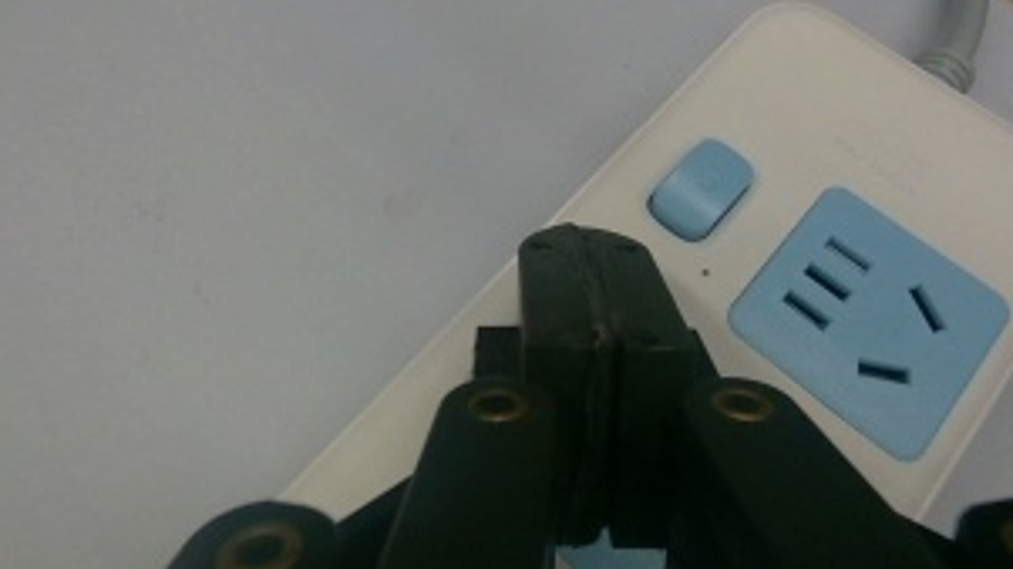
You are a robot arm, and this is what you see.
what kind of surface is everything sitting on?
it's a plain, light grey surface.
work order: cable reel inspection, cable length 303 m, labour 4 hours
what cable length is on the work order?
the cable length listed is 303 m.
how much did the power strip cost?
can't tell from the photo
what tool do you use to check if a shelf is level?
a spirit level
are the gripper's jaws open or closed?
closed
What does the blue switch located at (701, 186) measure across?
Roughly 12mm.
